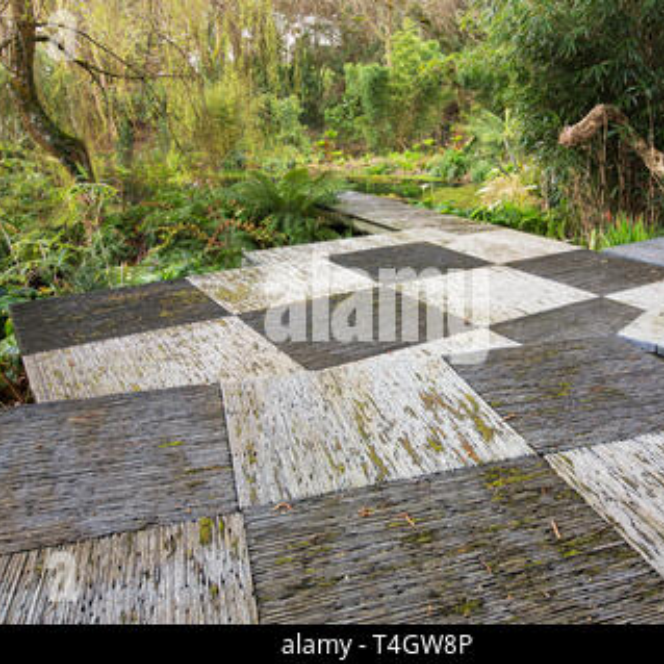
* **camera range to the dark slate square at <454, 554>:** 1.68 meters
